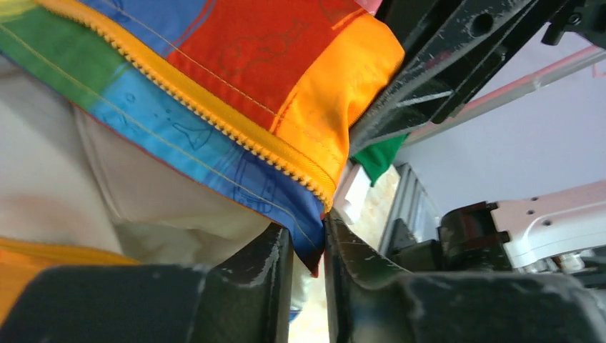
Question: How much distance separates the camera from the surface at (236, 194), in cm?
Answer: 11.7

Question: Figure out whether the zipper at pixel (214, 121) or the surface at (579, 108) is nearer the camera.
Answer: zipper at pixel (214, 121)

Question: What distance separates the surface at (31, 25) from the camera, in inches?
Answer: 4.9

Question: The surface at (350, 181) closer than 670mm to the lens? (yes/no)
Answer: yes

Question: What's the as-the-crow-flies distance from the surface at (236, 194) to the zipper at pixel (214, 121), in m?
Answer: 0.029

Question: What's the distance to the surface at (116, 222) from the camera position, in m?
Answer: 0.162

